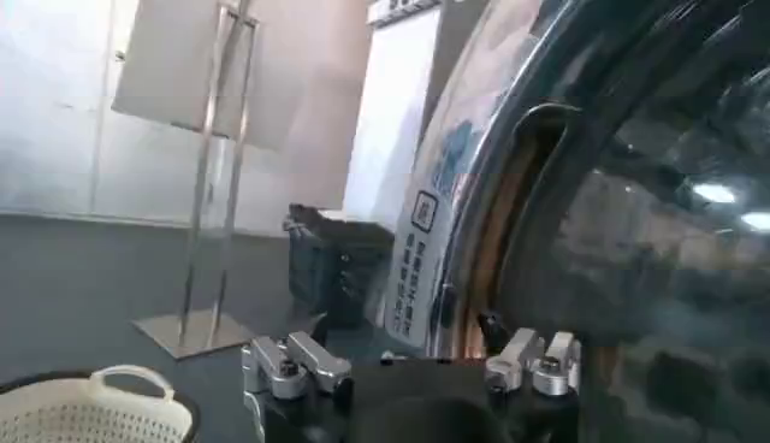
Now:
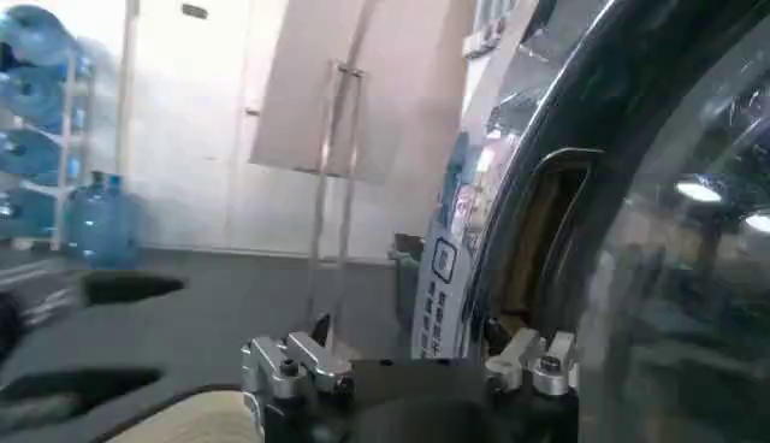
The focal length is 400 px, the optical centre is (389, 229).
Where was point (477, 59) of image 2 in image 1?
[384, 28]
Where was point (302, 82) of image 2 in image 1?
[183, 23]
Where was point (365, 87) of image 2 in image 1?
[259, 39]
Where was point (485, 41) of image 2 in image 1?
[390, 11]
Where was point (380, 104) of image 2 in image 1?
[276, 61]
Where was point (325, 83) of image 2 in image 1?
[211, 29]
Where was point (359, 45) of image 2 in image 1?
out of view
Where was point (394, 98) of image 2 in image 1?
[291, 56]
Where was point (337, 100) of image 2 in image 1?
[226, 50]
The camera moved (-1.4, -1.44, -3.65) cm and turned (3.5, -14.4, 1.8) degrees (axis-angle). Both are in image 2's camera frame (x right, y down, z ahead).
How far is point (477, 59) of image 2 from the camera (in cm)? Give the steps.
In image 1: (384, 28)
Lens distortion: small
With the camera's turn undone = (384, 28) rotated by (-3.5, 14.4, -1.8) degrees = (479, 52)
Shift in y = 52 - 59 = -7 px, too small to triangulate
Estimated depth ≈ 182.7 cm
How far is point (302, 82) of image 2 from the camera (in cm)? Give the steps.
In image 1: (183, 23)
Lens distortion: small
With the camera's turn undone = (183, 23) rotated by (-3.5, 14.4, -1.8) degrees = (296, 74)
Shift in y = 74 - 82 = -8 px, too small to triangulate
Estimated depth ≈ 120.6 cm
